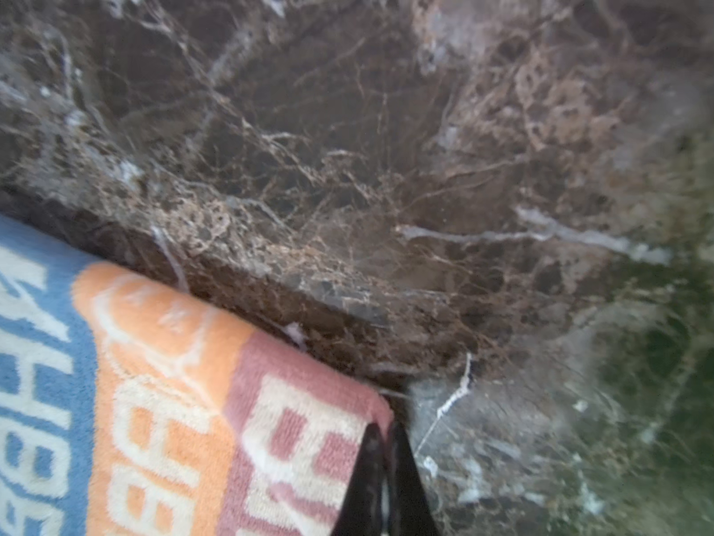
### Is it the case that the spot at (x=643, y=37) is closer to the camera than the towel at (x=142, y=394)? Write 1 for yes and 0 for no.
1

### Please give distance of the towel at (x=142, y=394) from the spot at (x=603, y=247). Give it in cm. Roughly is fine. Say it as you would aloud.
Seventeen centimetres.

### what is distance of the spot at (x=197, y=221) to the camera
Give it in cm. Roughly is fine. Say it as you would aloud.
Twelve centimetres.

